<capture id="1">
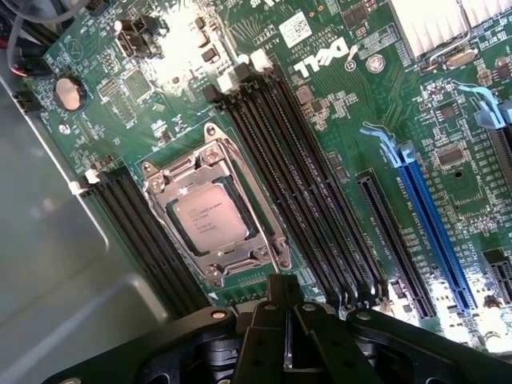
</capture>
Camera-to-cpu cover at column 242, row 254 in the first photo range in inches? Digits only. 7.9
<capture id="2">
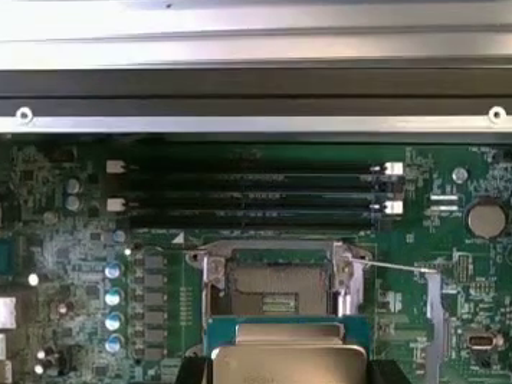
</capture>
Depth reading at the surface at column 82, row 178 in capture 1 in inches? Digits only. 8.1
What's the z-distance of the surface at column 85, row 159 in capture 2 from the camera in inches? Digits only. 12.4
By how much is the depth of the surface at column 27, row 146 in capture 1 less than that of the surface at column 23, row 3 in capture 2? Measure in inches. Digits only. 5.1
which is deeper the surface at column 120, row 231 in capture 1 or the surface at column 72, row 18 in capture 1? surface at column 120, row 231 in capture 1
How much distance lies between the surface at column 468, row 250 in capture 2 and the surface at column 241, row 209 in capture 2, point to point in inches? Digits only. 5.0
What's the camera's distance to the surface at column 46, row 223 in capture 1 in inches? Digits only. 8.1
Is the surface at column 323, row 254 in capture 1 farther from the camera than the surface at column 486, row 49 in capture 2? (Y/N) N
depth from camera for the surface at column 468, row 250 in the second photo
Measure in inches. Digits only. 12.3
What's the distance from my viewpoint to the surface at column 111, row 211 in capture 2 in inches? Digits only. 12.3
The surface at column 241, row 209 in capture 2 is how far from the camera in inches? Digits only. 12.3
